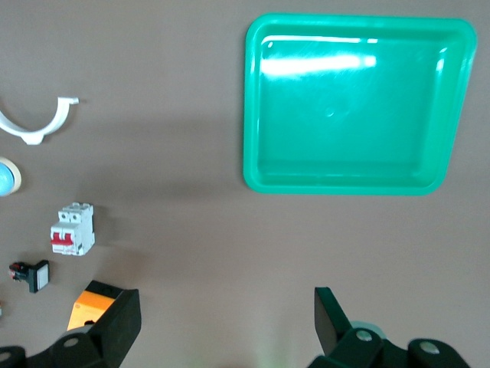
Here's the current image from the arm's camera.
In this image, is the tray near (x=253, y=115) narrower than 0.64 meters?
yes

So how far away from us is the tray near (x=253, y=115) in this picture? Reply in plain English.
The depth of the tray near (x=253, y=115) is 0.45 meters.

